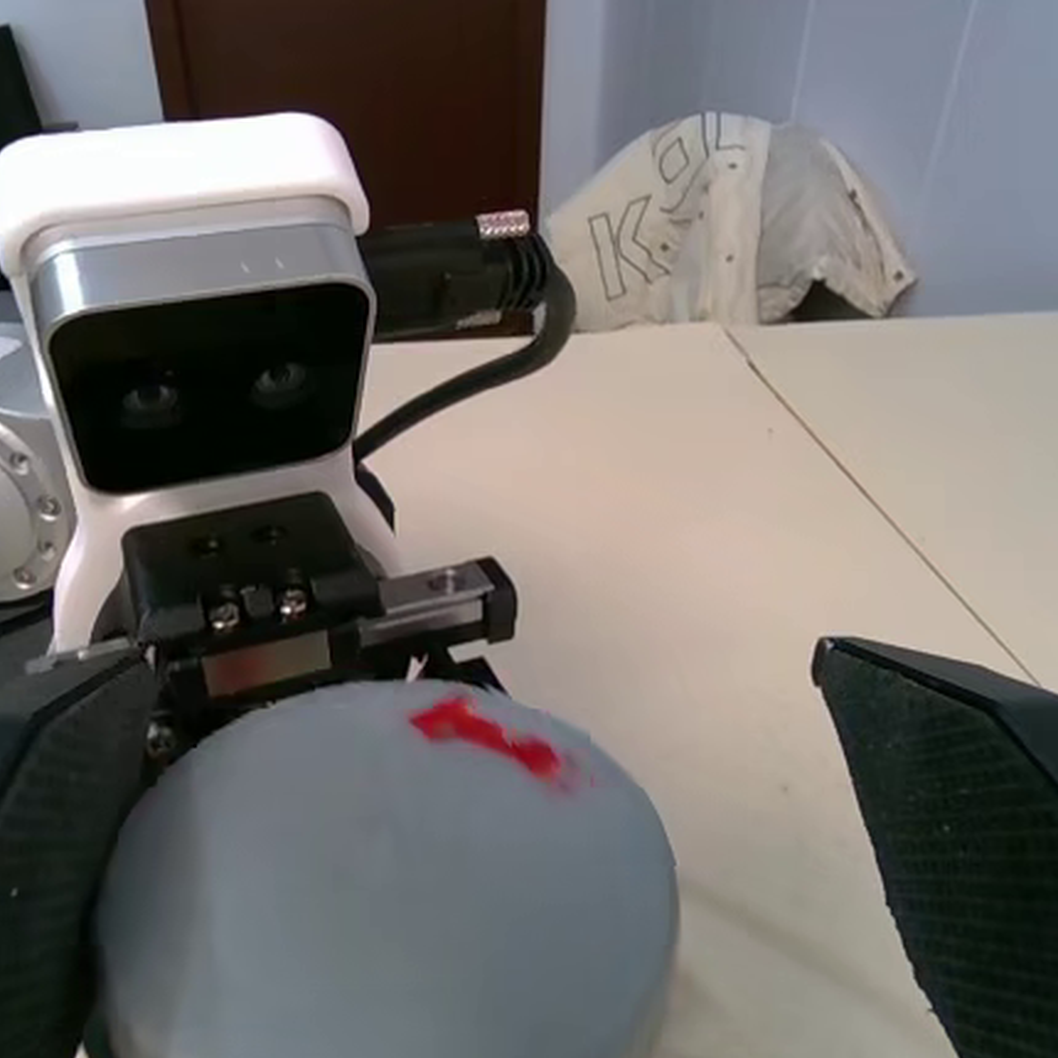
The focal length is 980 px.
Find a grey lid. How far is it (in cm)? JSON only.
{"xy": [387, 936], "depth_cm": 7.8}
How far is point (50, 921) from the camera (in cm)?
7.0
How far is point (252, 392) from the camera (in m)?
0.143
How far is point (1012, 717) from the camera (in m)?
0.073
